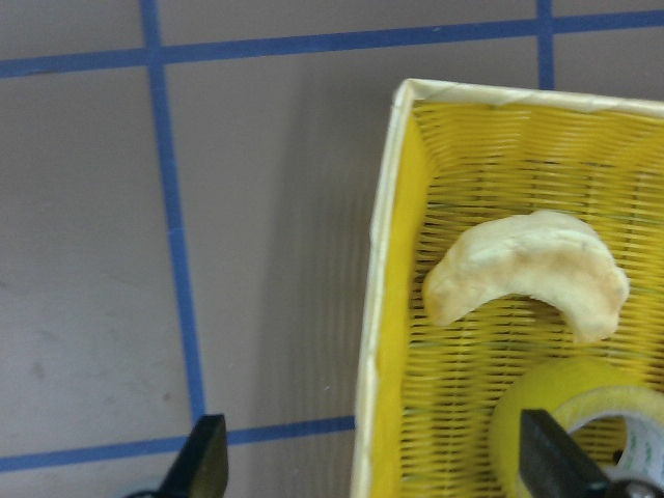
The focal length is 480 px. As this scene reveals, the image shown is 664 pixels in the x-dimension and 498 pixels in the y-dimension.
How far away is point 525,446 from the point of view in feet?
0.464

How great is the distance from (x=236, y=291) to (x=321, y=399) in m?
0.095

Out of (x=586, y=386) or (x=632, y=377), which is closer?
(x=586, y=386)

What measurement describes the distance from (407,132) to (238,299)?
0.509 ft

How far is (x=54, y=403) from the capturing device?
32.2cm

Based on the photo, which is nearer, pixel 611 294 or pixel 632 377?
pixel 611 294

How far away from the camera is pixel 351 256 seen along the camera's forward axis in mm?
322

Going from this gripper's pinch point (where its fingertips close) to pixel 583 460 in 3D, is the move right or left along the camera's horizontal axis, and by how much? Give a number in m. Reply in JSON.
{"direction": "right", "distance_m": 0.048}

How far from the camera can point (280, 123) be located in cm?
30.9

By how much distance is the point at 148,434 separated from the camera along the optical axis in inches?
12.88

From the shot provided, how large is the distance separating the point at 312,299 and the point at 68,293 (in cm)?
16.0

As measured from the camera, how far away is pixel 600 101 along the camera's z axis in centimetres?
26.1

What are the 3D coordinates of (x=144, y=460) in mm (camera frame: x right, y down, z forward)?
(-129, 144, 329)

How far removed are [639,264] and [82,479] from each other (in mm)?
403

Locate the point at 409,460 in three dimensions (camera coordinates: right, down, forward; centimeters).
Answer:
(5.1, 14.3, 32.6)

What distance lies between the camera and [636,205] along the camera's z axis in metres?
0.316

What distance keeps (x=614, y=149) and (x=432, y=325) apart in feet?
0.515

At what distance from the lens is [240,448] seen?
1.086ft

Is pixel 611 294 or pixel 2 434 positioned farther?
pixel 2 434

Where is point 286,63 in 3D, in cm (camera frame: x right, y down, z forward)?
(-3.0, -11.7, 30.6)

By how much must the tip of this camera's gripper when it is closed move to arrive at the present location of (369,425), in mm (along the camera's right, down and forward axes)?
(7, 36, 97)

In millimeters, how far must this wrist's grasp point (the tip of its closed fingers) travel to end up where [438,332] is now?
168

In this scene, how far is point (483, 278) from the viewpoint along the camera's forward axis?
0.942ft

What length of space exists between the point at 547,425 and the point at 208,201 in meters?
0.242

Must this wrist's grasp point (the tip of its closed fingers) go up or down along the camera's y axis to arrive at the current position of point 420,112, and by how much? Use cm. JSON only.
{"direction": "up", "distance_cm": 13.2}
